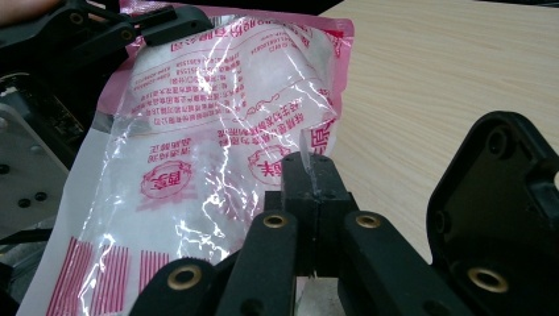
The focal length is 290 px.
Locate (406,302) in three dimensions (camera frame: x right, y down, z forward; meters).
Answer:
(0.021, 0.024, 0.048)

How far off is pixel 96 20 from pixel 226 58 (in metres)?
0.07

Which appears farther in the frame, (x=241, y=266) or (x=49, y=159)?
(x=49, y=159)

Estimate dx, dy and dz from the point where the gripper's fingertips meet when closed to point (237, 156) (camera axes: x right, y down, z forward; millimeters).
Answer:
(-29, -7, 28)

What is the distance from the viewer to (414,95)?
0.34m

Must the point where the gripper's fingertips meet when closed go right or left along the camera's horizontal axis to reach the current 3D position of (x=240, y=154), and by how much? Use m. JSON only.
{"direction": "left", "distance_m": 0.028}

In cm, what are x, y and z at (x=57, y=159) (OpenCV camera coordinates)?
(-10.1, 0.1, 12.9)

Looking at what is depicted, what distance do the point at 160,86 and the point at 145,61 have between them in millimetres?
20

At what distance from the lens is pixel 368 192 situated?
26.3 centimetres

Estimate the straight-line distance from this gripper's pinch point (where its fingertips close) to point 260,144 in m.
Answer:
0.04

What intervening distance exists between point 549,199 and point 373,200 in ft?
0.62

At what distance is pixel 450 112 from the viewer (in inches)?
11.87

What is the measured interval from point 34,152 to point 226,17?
11.5 cm

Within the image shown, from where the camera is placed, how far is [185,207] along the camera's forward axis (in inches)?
4.90

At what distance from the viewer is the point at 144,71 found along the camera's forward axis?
0.15 meters

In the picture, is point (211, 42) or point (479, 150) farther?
point (211, 42)

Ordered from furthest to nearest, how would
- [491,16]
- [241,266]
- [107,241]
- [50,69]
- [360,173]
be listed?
[491,16]
[360,173]
[50,69]
[107,241]
[241,266]

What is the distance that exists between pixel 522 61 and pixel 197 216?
1.294 feet

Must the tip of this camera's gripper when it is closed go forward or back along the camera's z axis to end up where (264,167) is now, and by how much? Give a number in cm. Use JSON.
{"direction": "forward", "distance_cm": 2.2}

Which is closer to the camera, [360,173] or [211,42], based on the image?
[211,42]

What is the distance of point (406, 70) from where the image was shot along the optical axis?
37.2 cm

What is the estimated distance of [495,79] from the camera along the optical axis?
0.32 metres

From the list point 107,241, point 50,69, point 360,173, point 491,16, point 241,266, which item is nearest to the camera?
point 241,266

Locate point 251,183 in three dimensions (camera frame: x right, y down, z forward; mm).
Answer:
(-13, 12, 130)

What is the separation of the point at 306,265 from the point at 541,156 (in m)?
0.06

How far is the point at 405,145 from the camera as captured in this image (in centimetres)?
28.9

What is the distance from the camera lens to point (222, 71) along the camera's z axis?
0.15m
